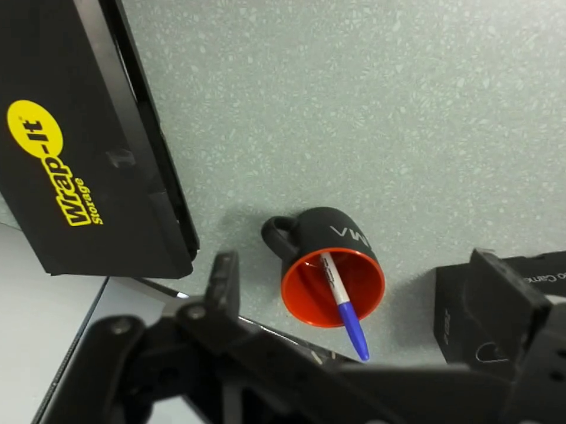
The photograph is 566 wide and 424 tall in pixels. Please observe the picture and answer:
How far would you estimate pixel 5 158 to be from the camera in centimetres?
35.9

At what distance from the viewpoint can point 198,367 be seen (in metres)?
0.12

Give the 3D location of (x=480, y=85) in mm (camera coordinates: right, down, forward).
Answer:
(168, -108, 376)

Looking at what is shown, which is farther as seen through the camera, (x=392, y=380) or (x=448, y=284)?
(x=448, y=284)

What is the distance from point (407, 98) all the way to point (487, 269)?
0.26m

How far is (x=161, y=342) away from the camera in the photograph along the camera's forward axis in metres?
0.11

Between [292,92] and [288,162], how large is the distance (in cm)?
6.6

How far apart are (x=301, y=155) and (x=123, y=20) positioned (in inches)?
7.28

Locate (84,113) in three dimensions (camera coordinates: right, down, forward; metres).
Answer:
(-0.148, -0.073, 0.319)

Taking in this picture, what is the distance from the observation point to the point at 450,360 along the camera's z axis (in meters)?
0.47

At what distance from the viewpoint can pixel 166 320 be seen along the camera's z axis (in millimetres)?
119

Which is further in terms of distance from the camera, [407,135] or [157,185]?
[407,135]

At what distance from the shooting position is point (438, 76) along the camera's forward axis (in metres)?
0.37

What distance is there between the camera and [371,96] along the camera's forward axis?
1.241 feet

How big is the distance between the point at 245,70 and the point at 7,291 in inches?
24.00

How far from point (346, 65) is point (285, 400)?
0.33 metres

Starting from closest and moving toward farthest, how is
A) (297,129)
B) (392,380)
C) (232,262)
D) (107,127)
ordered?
(392,380)
(232,262)
(107,127)
(297,129)

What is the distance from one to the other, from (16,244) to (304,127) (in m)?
0.67

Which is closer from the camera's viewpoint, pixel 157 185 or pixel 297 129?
pixel 157 185

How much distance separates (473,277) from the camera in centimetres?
15.8

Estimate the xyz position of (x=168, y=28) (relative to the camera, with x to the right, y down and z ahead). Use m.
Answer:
(-0.093, -0.149, 0.347)

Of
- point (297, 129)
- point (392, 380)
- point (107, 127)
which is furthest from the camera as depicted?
point (297, 129)

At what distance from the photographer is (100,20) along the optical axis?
28.5cm
